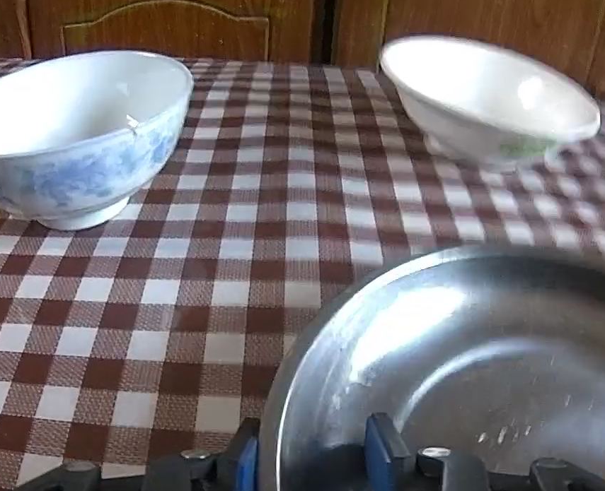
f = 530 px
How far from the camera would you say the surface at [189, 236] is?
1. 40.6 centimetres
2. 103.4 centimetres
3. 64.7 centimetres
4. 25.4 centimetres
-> 4
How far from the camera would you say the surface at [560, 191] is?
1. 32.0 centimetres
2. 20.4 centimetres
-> 1
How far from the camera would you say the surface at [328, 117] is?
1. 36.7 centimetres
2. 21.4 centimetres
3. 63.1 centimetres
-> 1
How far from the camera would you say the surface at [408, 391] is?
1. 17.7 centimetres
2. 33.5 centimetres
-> 1
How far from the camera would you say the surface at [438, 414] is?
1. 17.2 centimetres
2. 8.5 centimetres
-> 1
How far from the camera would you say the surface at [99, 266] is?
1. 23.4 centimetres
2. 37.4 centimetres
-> 1
